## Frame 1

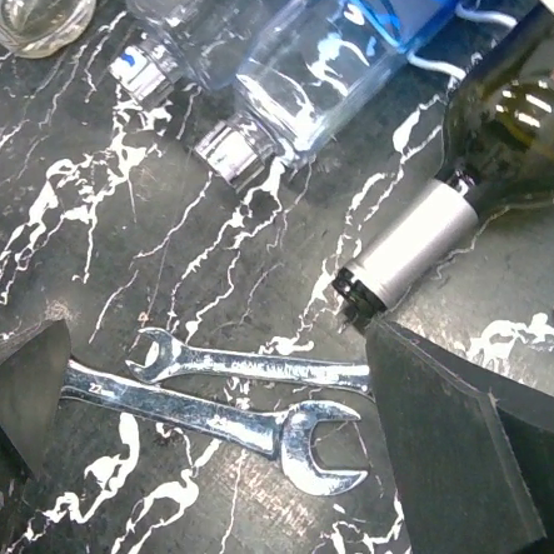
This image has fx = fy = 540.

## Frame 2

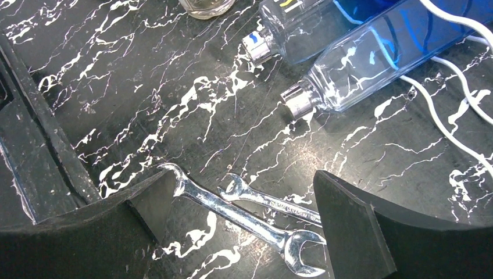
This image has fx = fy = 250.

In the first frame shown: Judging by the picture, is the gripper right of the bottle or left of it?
left
